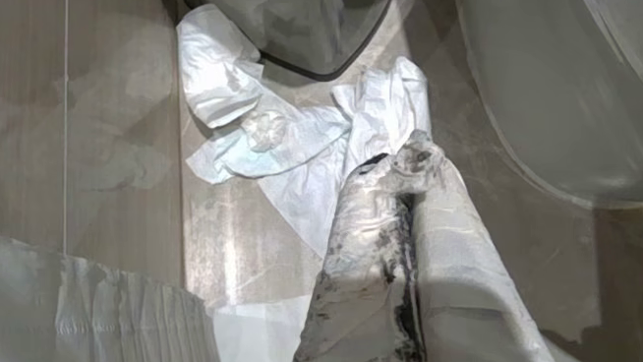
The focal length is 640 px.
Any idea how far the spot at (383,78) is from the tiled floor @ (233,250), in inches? Approximately 10.0 in.
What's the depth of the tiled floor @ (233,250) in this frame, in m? That's 0.716 m.
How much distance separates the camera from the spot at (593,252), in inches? Around 27.1 in.
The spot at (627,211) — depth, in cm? About 69.7 cm from the camera.
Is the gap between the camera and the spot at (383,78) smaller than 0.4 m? Nope
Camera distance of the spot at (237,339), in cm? Roughly 69.4 cm from the viewpoint.
